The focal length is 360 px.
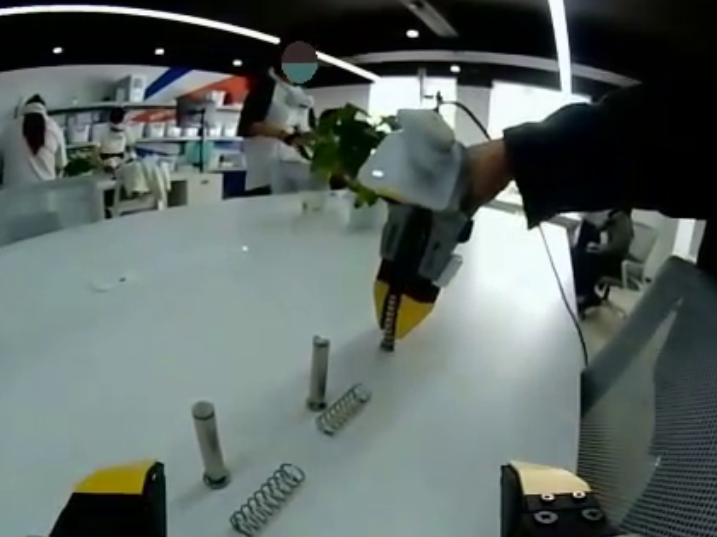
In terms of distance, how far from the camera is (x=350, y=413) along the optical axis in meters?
0.260

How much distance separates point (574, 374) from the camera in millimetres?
353

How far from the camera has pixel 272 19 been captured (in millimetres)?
3597

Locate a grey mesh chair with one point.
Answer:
(714, 456)

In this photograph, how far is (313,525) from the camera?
6.27 inches

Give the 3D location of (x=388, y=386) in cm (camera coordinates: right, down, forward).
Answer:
(2.8, 10.2, 30.4)

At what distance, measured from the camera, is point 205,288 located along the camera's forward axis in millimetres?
469

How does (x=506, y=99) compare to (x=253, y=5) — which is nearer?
(x=253, y=5)

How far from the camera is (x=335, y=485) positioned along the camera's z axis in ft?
0.626

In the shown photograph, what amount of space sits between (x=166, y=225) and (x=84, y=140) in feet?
10.851

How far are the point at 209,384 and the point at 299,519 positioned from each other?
14.9 cm

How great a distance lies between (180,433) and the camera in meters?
0.208

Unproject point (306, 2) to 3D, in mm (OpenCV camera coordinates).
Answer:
(-471, -3107, 3302)

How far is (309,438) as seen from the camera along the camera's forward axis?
0.749 ft

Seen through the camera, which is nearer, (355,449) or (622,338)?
(355,449)

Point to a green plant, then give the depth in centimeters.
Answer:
(342, 147), 84.2 centimeters

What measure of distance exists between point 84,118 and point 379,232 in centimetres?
382.1

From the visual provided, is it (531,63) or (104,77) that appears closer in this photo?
(104,77)

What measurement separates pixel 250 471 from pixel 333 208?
1.034 m
